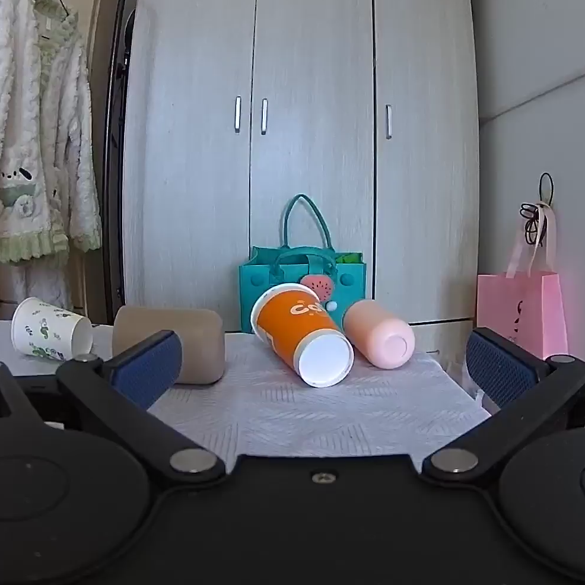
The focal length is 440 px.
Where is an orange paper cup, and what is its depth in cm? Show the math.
Location: (288, 316)
Endpoints: (281, 358), (326, 312)
Size in pixels = sqrt((326 - 281)^2 + (358 - 312)^2) = 64 px
True size ≈ 6.8 cm
Distance = focal length * true size / size in pixels = 440 * 6.8 / 64 = 46.8 cm
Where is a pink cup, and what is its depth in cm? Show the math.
Location: (384, 337)
Endpoints: (360, 352), (395, 317)
Size in pixels = sqrt((395 - 360)^2 + (352 - 317)^2) = 49 px
True size ≈ 5.5 cm
Distance = focal length * true size / size in pixels = 440 * 5.5 / 49 = 49.4 cm
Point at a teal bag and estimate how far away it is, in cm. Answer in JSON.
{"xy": [269, 268], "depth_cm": 100.9}
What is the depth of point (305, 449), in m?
0.30
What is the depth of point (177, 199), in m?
1.15
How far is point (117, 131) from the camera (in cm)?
125.4
